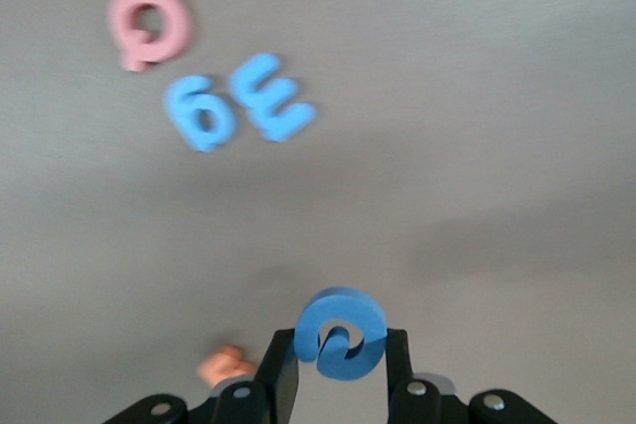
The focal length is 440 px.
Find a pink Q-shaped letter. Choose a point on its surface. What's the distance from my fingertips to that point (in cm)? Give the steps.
Where the fingertips would meet: pixel (339, 353), depth ~ 16.4 cm
Pink Q-shaped letter: pixel (141, 52), depth ~ 19.8 cm
Ahead = object depth - fingertip depth = 19.8 - 16.4 = 3.4 cm
Right of the fingertips ~ -9.2 cm
Down from the fingertips ~ -12.3 cm
Total distance = sqrt(ahead**2 + right**2 + down**2) = sqrt(3.4**2 + (-9.2)**2 + (-12.3)**2) = 15.7 cm
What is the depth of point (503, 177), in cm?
21.7
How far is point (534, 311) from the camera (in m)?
0.23
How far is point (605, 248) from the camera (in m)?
0.23
